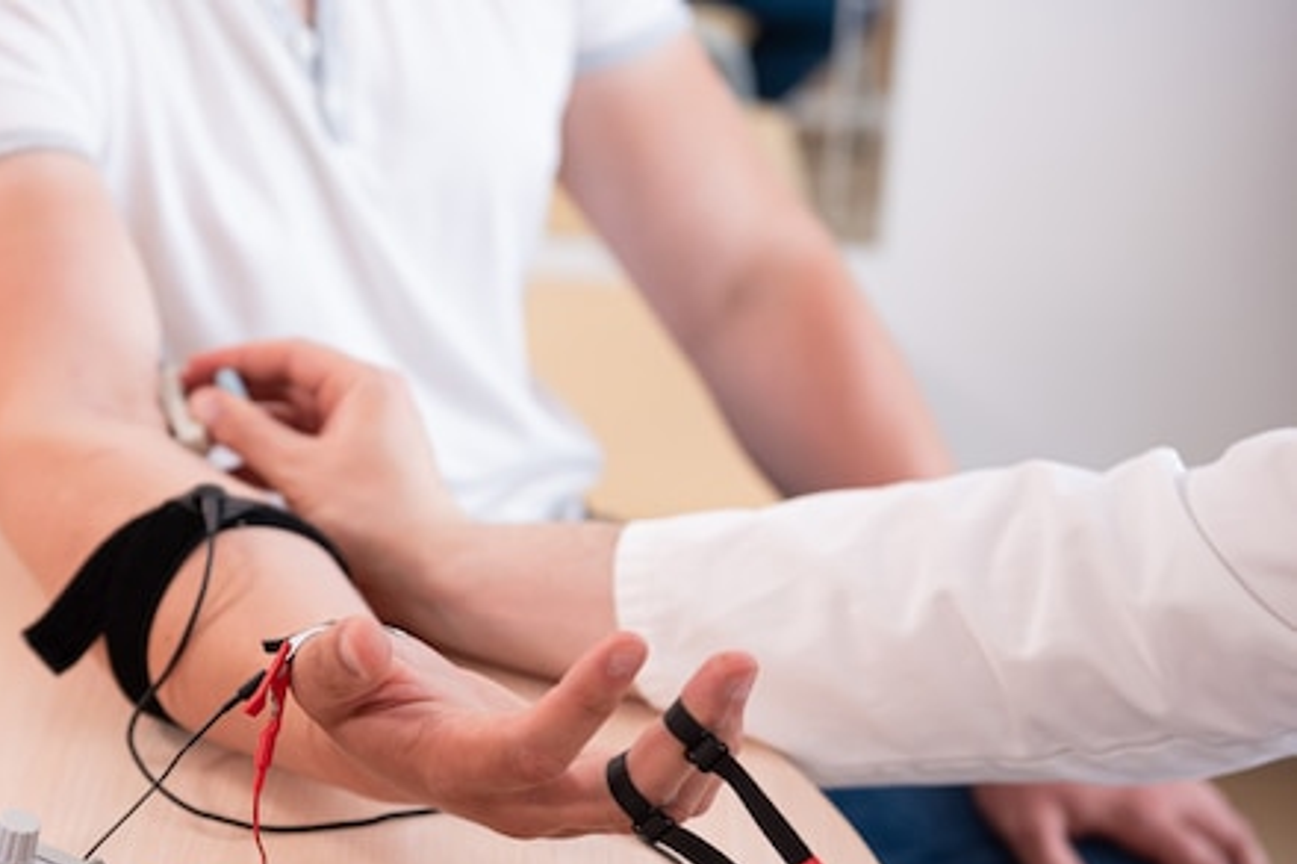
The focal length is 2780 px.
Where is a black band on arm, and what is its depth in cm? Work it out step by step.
Pixel: (145, 582)
Edge pixels: (45, 662), (257, 502)
Apparent size = √((257 - 45)² + (662 - 502)²) = 266 px
Actual size ≈ 9.4 cm
Distance from the camera = focal length × actual size / apparent size = 2780 × 9.4 / 266 = 98.2 cm
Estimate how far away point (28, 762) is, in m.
0.966
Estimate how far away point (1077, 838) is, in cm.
127.9
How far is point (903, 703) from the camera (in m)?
0.965
